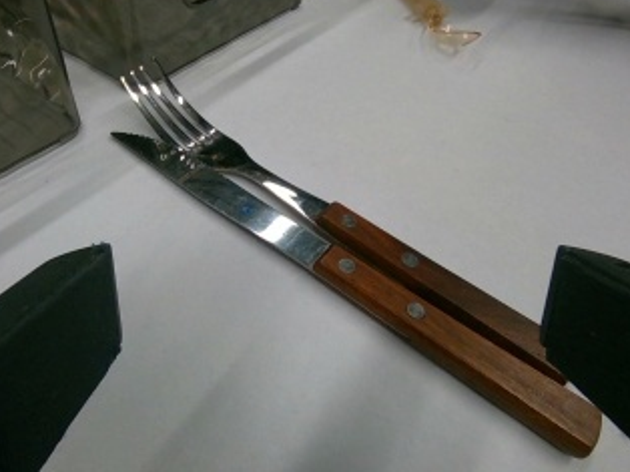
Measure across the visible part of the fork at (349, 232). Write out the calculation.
Physical size ≈ 21.6 cm
Edge pixels: (126, 77), (564, 382)
Size in pixels = √((564 - 126)² + (382 - 77)²) = 534 px
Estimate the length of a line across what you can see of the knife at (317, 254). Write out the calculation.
Physical size ≈ 19.7 cm
Edge pixels: (138, 135), (597, 441)
Size in pixels = √((597 - 138)² + (441 - 135)²) = 552 px
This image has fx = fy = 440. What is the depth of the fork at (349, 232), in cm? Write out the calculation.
Depth = focal length · physical size / size in pixels = 440 · 21.6 / 534 = 17.8 cm
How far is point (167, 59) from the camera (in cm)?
21.4
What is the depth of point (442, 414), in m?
0.135
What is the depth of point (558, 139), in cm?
23.9
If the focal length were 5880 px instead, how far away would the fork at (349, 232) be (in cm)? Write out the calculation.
Depth = focal length · physical size / size in pixels = 5880 · 21.6 / 534 = 237.8 cm
